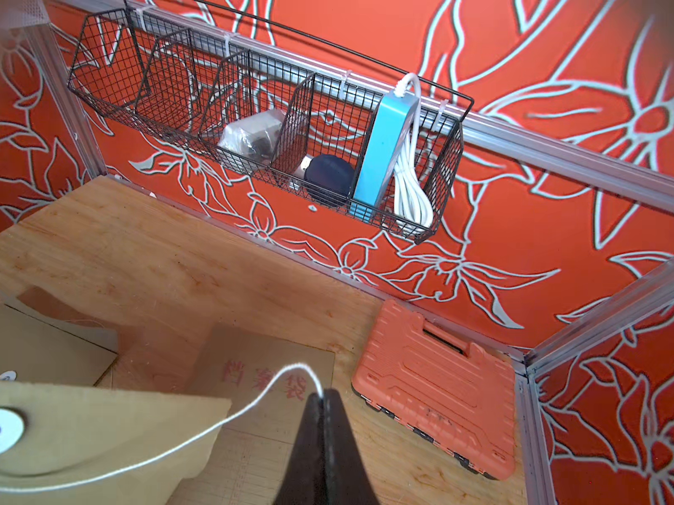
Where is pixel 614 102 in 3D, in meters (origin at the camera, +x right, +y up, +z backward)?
(0.364, 0.184, -0.386)

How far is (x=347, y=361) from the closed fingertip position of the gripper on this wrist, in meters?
0.49

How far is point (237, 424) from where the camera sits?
45.3 centimetres

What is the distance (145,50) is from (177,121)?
11.9cm

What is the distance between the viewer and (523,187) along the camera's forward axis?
48.5cm

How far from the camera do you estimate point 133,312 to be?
0.53 metres

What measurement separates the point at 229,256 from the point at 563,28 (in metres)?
0.67

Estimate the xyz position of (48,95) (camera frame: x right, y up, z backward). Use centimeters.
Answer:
(-65.5, 33.2, -60.0)

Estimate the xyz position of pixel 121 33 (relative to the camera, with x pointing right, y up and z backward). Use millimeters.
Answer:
(-394, 375, -489)

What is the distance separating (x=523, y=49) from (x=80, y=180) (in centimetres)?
101.5

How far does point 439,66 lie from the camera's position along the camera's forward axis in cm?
40.7

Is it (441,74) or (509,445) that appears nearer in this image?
(441,74)

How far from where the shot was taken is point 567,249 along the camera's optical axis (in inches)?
20.74

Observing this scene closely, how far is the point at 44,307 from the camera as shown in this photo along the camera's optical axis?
496mm

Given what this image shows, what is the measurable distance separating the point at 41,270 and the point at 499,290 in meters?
0.94

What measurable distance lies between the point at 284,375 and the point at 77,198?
66.6cm

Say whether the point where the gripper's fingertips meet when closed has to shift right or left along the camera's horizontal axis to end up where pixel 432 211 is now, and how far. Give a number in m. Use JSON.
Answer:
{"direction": "right", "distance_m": 0.124}

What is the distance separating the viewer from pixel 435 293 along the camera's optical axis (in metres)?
0.67

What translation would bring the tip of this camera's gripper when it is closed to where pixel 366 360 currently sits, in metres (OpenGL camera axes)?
(0.055, -0.132, -0.417)

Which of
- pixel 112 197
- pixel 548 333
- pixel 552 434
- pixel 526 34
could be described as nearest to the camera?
pixel 526 34

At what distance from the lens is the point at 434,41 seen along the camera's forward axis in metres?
0.39

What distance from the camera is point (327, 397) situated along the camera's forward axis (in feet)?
0.29

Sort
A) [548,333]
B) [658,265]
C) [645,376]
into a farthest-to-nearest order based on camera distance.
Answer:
1. [548,333]
2. [658,265]
3. [645,376]

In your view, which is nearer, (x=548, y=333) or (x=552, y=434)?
(x=552, y=434)

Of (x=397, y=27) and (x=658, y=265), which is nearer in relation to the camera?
(x=397, y=27)

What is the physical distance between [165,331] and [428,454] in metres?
0.51

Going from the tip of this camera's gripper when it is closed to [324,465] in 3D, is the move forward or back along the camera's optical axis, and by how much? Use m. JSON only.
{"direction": "back", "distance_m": 0.029}
